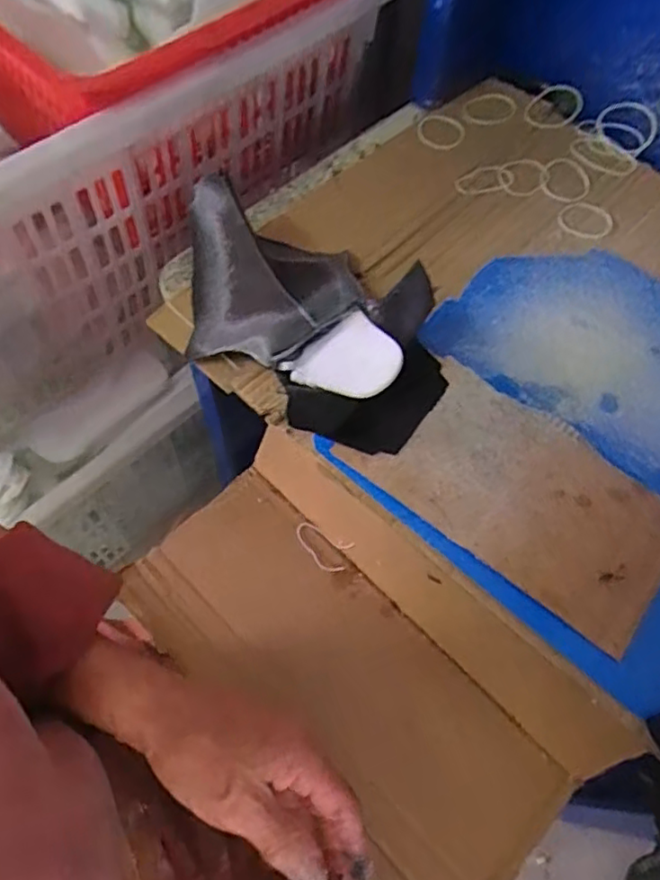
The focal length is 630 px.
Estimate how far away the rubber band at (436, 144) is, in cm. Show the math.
Edge pixels: (416, 132), (465, 132)
Real size ≈ 5.1 cm
Apparent size = 465 - 416 = 49 px
Depth = focal length · real size / apparent size = 630 · 5.1 / 49 = 65.6 cm
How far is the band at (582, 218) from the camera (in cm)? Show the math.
Edge pixels: (558, 213), (613, 230)
Real size ≈ 5.5 cm
Apparent size = √((613 - 558)² + (230 - 213)²) = 58 px
Depth = focal length · real size / apparent size = 630 · 5.5 / 58 = 59.7 cm
